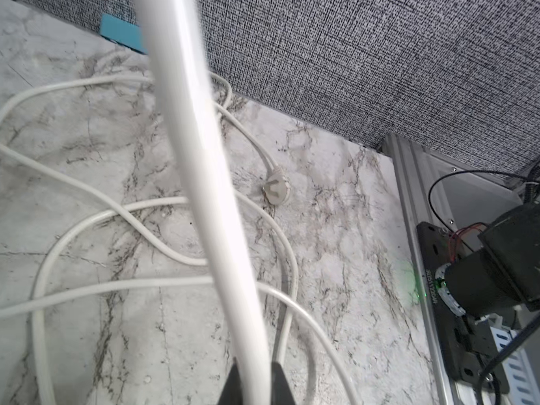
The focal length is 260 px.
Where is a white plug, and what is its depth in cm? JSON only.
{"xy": [278, 183], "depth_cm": 31.4}
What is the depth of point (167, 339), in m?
0.217
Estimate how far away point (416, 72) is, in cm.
43.7
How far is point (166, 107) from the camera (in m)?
0.045
